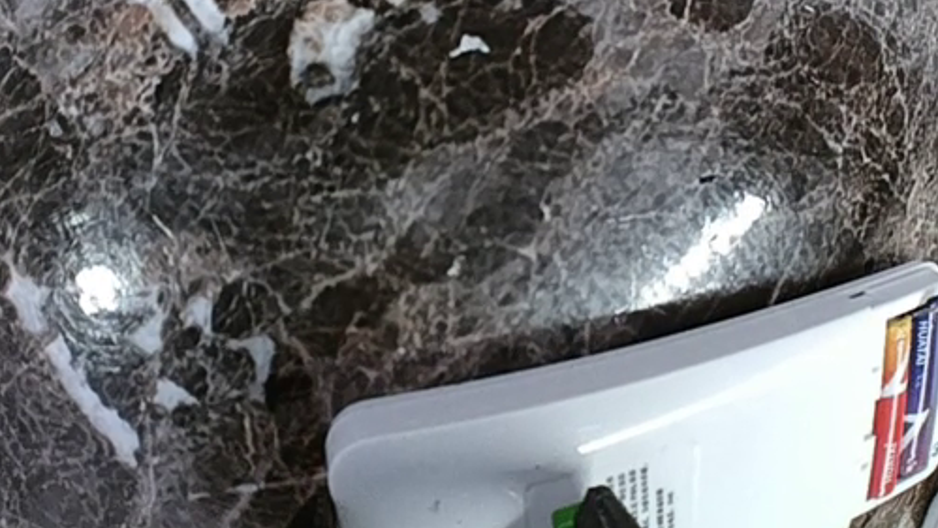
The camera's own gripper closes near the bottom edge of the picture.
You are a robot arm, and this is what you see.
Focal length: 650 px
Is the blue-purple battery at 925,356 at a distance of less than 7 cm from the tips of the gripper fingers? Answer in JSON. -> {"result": false}
